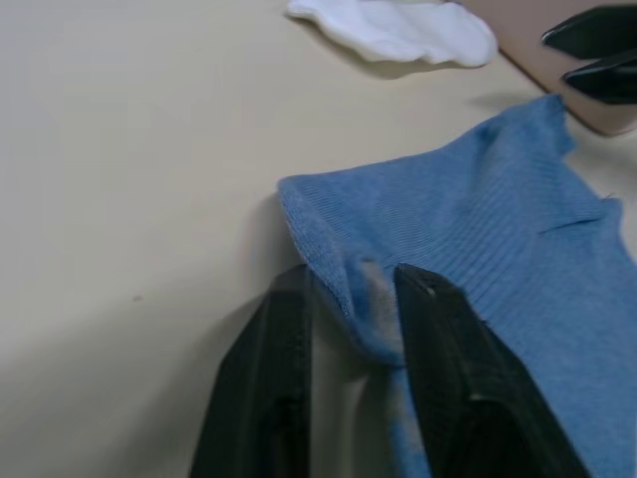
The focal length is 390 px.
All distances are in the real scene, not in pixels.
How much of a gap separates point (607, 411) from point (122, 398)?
0.14 metres

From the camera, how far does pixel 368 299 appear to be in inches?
4.21

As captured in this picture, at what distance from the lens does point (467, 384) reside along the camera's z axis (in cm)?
6.1

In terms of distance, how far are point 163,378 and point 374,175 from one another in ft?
0.32

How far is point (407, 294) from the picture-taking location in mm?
86

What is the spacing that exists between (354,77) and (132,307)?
180mm

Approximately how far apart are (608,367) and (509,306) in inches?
1.56

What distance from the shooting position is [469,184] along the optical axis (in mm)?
164

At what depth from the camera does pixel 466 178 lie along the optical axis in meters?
0.17

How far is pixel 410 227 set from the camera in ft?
0.45

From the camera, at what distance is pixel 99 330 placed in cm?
9.6

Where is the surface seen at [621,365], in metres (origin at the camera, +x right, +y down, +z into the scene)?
(0.105, 0.045, 0.134)

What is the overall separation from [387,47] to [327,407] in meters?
0.23

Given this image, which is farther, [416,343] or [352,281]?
[352,281]

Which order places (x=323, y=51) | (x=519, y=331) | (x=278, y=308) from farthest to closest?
(x=323, y=51)
(x=519, y=331)
(x=278, y=308)

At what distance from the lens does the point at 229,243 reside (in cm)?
12.1

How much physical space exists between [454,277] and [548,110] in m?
0.13

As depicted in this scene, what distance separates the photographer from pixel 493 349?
66mm

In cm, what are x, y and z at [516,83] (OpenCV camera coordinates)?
(17.2, -13.2, 33.8)

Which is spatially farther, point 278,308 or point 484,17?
point 484,17

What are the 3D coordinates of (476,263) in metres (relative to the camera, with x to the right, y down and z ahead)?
(0.055, 0.009, 0.136)

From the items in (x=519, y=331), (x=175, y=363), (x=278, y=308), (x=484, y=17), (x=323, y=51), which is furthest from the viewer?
(x=484, y=17)

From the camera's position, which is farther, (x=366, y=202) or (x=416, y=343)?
(x=366, y=202)
